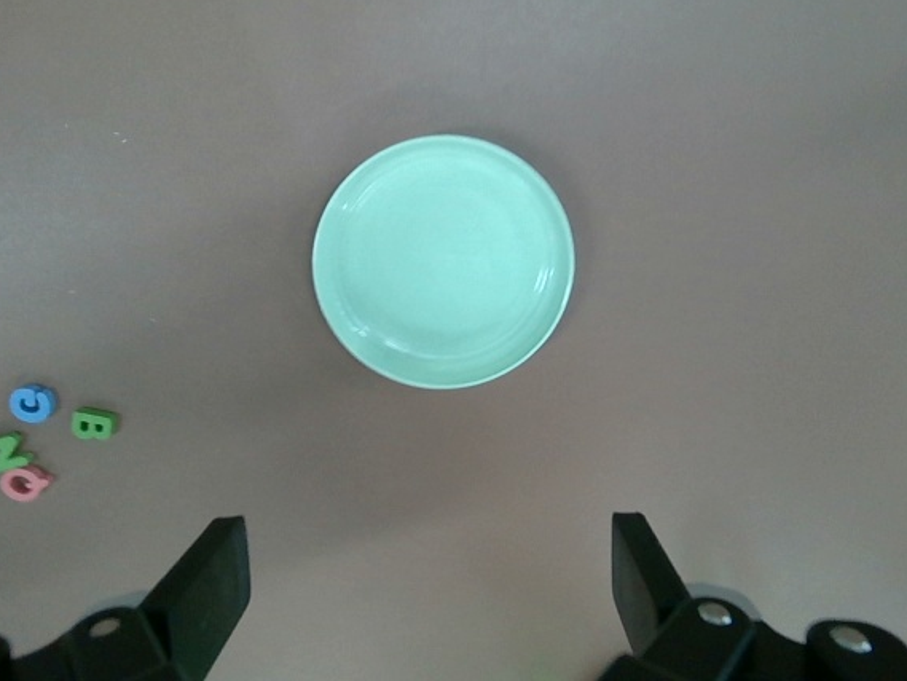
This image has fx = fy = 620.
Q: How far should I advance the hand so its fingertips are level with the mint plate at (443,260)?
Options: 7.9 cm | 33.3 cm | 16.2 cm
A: 33.3 cm
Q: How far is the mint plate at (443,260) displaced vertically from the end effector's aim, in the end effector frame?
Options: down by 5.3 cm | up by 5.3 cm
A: up by 5.3 cm
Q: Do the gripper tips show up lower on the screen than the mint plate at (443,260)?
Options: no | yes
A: yes
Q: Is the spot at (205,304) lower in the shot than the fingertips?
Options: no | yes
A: no
